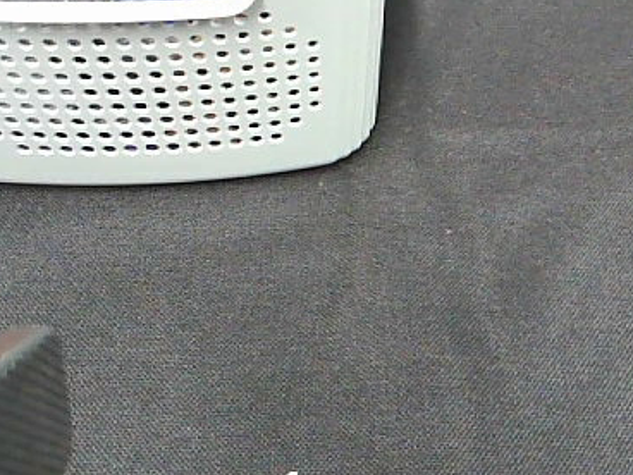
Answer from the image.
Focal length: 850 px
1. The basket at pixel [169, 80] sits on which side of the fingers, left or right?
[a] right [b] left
b
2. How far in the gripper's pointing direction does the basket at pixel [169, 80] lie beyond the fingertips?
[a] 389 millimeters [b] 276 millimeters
b
